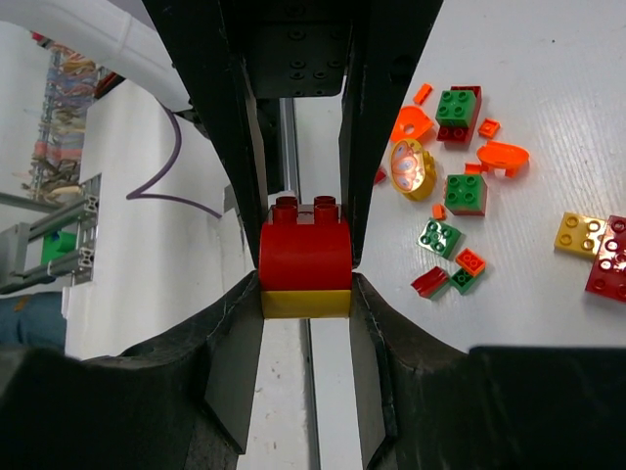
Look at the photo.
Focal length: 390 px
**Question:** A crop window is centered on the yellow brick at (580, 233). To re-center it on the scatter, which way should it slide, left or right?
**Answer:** Left.

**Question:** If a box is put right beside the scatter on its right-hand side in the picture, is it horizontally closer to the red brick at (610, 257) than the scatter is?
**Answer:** Yes.

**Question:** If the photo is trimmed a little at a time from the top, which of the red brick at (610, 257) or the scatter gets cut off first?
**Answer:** The scatter.

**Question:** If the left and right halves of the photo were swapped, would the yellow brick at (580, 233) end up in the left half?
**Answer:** Yes.

